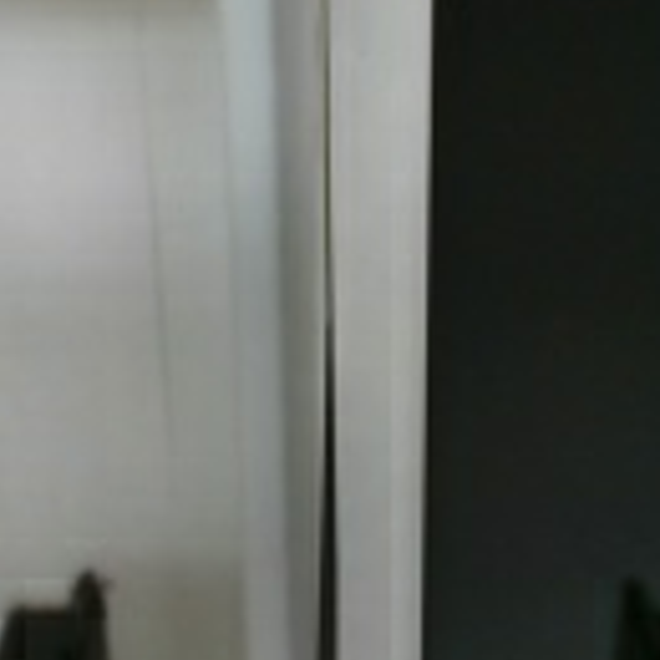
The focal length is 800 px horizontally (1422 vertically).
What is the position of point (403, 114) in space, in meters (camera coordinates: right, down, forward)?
(0.017, -0.028, 0.182)

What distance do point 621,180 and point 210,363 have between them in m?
0.11

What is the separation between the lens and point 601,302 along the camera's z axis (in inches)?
8.06

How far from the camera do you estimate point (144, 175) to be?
198 millimetres

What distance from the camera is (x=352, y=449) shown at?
0.19 m

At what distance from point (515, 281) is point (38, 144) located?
0.397 feet

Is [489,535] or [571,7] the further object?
[489,535]

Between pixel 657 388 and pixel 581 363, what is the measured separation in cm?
2.0

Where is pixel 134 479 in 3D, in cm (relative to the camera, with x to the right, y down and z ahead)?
(-5.5, 2.3, 22.5)

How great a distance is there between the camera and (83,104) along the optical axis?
193 millimetres

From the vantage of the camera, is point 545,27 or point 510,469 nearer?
point 545,27

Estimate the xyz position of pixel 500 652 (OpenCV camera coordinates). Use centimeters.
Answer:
(5.0, 5.3, 23.9)

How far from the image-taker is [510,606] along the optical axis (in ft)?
0.77

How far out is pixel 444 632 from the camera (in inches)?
9.37

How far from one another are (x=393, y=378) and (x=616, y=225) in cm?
6.0

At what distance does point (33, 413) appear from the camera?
0.22m

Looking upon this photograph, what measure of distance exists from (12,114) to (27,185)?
11 mm

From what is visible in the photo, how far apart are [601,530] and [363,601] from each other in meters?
0.07

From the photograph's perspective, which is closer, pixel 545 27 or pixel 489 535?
pixel 545 27

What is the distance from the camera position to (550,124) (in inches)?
7.52

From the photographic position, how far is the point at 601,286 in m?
0.20
